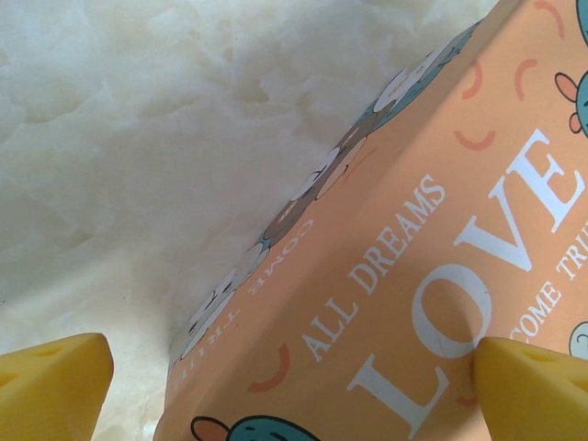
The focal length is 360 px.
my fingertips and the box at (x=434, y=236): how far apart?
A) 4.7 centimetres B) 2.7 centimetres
A)
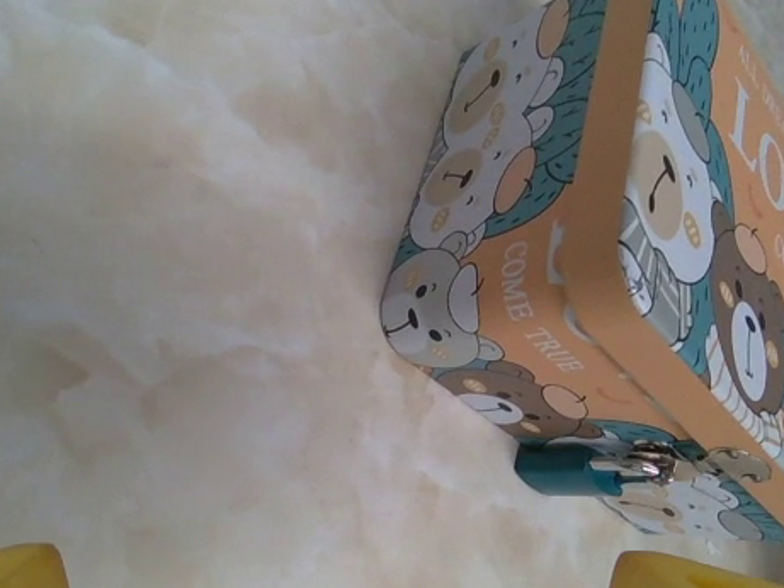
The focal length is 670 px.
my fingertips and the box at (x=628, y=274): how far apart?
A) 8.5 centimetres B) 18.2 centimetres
A)
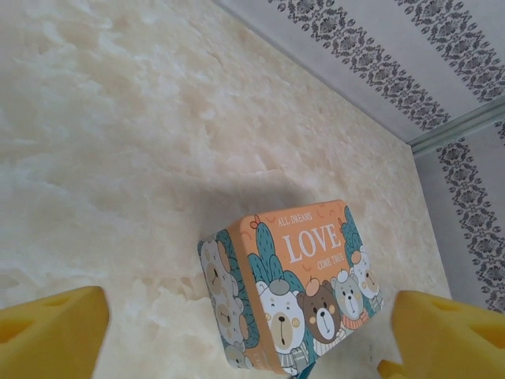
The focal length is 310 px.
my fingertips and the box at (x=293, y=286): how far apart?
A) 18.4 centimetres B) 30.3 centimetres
A)
